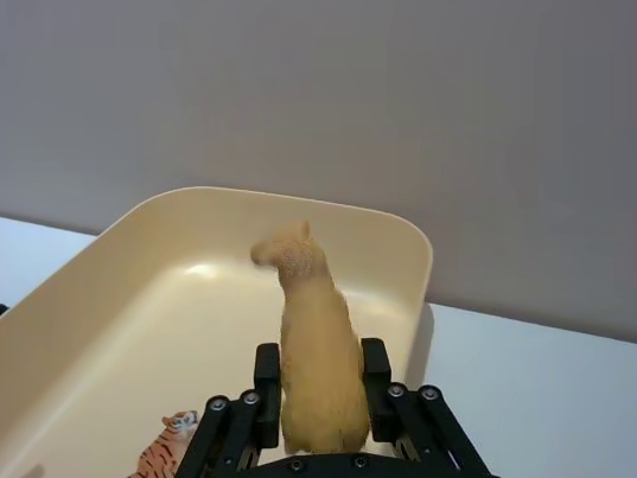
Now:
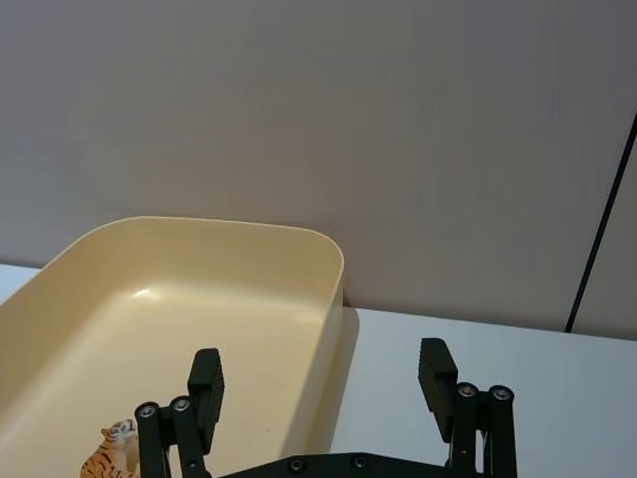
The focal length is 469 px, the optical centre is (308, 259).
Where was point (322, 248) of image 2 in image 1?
[404, 235]
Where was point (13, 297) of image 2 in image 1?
[68, 265]
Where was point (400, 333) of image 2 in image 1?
[481, 335]
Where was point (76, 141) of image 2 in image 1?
[140, 99]
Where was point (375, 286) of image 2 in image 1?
[454, 281]
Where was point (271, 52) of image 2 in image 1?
[379, 6]
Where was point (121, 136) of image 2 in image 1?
[191, 97]
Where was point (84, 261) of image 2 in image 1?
[141, 231]
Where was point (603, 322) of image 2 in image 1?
out of view
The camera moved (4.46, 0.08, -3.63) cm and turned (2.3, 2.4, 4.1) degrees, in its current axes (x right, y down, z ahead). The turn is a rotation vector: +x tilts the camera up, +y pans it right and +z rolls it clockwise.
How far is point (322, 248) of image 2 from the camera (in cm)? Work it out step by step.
Same point in image 1: (404, 235)
Lens distortion: small
Without the rotation = (404, 235) rotated by (-2.3, -2.4, -4.1) degrees = (382, 248)
Disparity in x = 382 - 322 = 60 px
Pixels from centre = 382 - 308 = 74 px
Depth = (focal length · move right - pixels from centre · move ahead) / disparity = (469 · 4.46 - 74 · (-3.63)) / 60 = (2091.74 - (-268.62)) / 60 = 2360.36 / 60 = 39.3 cm
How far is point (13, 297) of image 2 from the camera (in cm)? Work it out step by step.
Same point in image 1: (68, 265)
Lens distortion: small
Without the rotation = (68, 265) rotated by (-2.3, -2.4, -4.1) degrees = (44, 302)
Disparity in x = 44 - 13 = 31 px
Pixels from centre = 44 - 308 = -264 px
Depth = (focal length · move right - pixels from centre · move ahead) / disparity = (469 · 4.46 - (-264) · (-3.63)) / 31 = (2091.74 - 958.32) / 31 = 1133.42 / 31 = 36.6 cm
